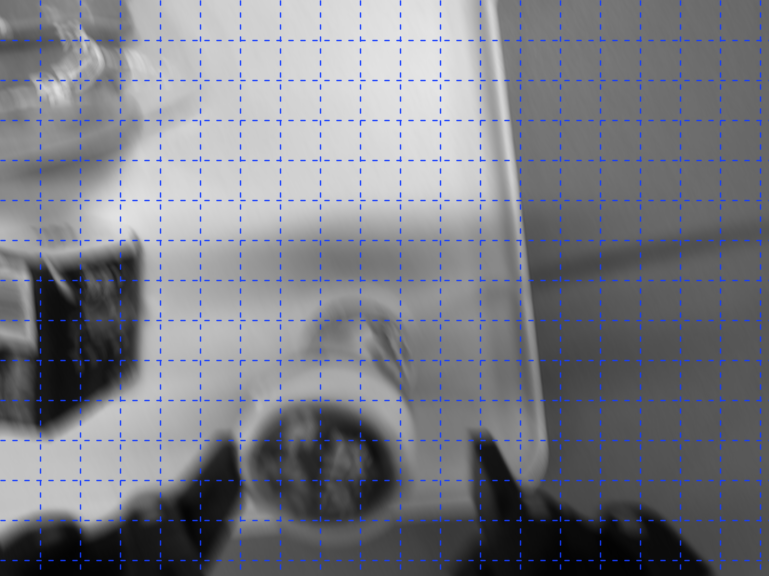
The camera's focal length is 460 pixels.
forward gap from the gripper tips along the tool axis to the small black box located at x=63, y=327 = 0.9 inches
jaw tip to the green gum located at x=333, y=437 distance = 1.1 inches
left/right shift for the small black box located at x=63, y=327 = left by 4.5 inches
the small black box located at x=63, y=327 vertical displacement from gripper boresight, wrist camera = up by 1.4 inches
